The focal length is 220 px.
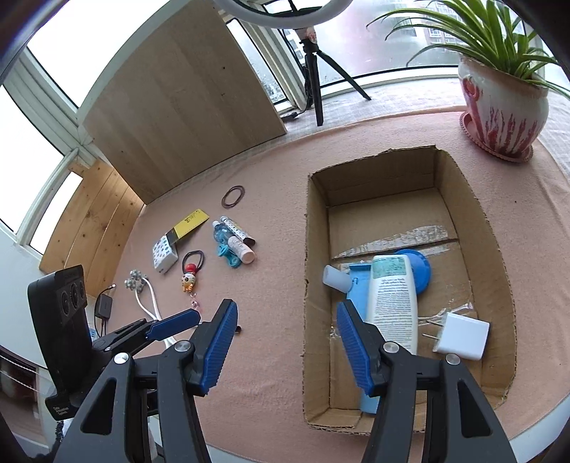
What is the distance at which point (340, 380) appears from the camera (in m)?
0.177

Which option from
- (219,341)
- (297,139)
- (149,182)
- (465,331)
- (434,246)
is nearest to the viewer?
(219,341)

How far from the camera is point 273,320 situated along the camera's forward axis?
24.9cm

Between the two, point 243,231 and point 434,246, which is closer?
point 434,246

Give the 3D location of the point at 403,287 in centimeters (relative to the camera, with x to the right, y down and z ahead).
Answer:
(10.0, 3.4, 16.6)

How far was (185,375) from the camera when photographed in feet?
0.201

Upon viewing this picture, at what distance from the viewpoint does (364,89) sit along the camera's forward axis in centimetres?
42.2

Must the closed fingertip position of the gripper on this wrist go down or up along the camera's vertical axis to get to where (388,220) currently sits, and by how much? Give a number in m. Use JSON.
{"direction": "up", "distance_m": 0.067}

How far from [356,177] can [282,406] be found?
0.272 metres

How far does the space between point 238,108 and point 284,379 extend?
49.8cm

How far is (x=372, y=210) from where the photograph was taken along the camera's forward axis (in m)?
0.251

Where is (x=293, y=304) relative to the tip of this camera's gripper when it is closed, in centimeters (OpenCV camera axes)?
(0.8, 3.0, 11.9)

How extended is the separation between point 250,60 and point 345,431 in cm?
67.5

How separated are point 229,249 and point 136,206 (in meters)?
0.582

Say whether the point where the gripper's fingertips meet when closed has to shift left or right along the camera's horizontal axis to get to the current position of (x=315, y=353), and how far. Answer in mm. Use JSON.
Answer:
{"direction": "right", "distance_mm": 24}

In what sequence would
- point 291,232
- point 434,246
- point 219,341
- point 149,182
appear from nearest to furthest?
point 219,341
point 434,246
point 291,232
point 149,182

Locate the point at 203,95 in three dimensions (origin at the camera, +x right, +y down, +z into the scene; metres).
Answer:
(-0.183, -0.337, 0.377)

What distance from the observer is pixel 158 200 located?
612 millimetres

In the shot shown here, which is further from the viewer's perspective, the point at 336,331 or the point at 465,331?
the point at 336,331

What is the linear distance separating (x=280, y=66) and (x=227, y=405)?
0.636m

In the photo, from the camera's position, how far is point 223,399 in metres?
0.220

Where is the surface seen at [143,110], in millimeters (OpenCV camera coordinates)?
(-367, -351, 393)

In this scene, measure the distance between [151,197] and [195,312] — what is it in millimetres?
593

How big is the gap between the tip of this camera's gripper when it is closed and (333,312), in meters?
0.104

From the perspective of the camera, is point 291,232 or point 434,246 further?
point 291,232

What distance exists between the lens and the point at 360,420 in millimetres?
128

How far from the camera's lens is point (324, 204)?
0.274 metres
